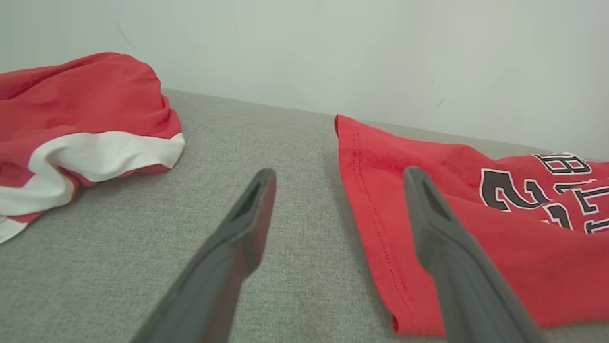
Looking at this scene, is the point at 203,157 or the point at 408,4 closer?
the point at 203,157

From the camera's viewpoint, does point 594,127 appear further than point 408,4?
Yes

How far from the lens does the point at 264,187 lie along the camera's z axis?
0.321 ft

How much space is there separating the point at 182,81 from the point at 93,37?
5.79 inches

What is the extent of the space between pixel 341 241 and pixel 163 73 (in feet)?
1.521

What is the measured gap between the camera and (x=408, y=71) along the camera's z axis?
0.536 m

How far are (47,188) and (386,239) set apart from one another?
8.11 inches

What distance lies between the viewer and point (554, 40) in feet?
1.649

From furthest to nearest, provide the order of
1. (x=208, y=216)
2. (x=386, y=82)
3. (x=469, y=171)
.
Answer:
(x=386, y=82) > (x=469, y=171) > (x=208, y=216)

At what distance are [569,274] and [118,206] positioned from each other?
300mm

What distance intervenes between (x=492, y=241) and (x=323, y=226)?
0.112 metres

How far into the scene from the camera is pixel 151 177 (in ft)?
0.818

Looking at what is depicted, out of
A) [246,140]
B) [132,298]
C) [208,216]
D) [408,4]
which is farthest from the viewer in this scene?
[408,4]

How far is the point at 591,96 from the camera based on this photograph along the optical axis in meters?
0.553

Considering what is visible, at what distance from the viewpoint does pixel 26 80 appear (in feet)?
0.942

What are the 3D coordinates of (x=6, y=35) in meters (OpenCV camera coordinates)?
(-0.475, -0.215, 0.513)

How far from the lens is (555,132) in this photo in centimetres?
59.4

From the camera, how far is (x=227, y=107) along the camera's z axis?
1.245 ft

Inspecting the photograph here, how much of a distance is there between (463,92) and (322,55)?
26.5 cm

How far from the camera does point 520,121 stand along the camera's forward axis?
583 millimetres

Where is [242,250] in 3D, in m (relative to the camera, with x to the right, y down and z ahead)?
(-0.015, 0.019, 0.082)

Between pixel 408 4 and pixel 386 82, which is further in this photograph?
pixel 386 82

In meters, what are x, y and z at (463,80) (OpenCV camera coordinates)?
(0.282, -0.163, 0.542)
